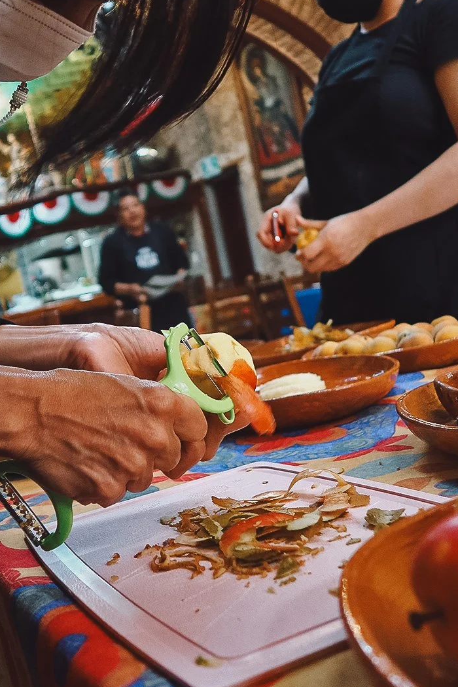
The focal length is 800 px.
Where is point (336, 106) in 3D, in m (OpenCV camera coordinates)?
(0.30, -0.67, 2.27)

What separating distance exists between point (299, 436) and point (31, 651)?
693 millimetres

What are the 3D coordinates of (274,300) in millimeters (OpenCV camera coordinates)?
(441, -426, 7939)

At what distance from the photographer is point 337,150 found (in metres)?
2.30

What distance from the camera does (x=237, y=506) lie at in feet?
2.85

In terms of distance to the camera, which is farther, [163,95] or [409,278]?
[409,278]

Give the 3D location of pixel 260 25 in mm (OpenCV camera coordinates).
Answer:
(336, -3503, 8783)

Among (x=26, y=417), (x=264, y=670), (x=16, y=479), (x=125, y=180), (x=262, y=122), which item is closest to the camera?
(x=264, y=670)

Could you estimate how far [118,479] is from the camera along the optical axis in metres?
0.76

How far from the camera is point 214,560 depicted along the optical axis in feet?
2.40

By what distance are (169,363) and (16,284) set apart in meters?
14.2

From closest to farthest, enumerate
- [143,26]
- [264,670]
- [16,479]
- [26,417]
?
1. [264,670]
2. [26,417]
3. [143,26]
4. [16,479]

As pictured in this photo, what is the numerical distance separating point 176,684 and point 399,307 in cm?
179

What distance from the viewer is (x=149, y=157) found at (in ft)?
49.4

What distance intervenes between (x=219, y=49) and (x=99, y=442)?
0.49 metres

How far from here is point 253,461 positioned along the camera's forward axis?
3.91 feet

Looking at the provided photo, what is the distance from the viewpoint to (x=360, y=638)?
1.42ft

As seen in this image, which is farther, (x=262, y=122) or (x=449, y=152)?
(x=262, y=122)

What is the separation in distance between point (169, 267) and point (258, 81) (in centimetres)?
454

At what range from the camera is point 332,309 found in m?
2.48

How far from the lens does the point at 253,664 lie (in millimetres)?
531

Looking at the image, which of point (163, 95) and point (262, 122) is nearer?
point (163, 95)

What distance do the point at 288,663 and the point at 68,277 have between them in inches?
565
